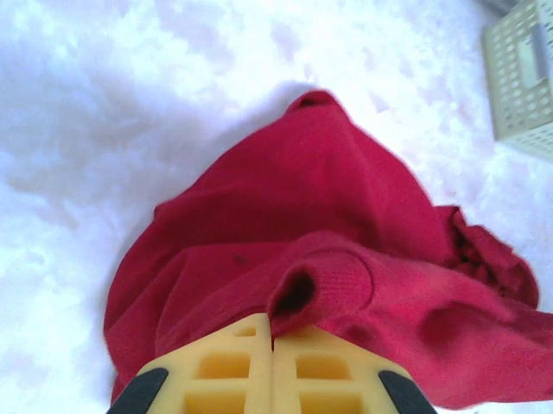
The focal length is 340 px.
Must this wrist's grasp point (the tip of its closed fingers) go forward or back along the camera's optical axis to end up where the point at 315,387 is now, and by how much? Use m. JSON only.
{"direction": "back", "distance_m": 0.034}

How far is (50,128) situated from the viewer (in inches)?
9.25

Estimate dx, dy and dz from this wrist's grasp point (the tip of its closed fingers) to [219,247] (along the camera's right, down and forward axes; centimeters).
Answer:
(-3.5, -1.0, 13.2)

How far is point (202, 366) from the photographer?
0.069m

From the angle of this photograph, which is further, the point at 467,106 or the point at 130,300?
the point at 467,106

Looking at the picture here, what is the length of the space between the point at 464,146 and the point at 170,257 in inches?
16.10

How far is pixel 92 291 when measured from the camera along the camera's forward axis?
225mm

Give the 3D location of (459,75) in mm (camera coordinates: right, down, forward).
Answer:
(269, -192, 480)

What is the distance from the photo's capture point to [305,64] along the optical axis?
354 mm

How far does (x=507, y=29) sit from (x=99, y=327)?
63.1cm

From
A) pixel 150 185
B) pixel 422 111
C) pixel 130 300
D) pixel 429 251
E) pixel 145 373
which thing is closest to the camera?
pixel 145 373

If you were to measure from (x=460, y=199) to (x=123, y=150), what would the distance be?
0.386m

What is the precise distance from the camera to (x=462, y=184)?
1.409ft

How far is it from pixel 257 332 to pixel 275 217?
0.178m

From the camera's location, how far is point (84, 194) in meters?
0.236

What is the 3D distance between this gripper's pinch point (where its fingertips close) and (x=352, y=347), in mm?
27

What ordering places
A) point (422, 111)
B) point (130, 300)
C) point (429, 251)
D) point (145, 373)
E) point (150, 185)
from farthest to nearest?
point (422, 111) > point (429, 251) > point (150, 185) > point (130, 300) > point (145, 373)

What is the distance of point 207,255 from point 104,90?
15.3cm

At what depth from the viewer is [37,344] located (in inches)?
8.13

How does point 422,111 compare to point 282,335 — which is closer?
point 282,335

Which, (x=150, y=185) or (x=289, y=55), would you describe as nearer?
(x=150, y=185)

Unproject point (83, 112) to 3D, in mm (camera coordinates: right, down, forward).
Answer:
(-137, -71, 247)

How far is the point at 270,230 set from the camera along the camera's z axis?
0.254 m

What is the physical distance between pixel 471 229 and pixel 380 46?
244 mm

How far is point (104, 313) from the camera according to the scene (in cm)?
22.6

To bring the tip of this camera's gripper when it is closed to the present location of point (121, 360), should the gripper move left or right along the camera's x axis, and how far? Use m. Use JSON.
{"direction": "left", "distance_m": 0.092}

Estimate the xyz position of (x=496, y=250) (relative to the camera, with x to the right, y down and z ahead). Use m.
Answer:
(0.241, 0.044, 0.360)
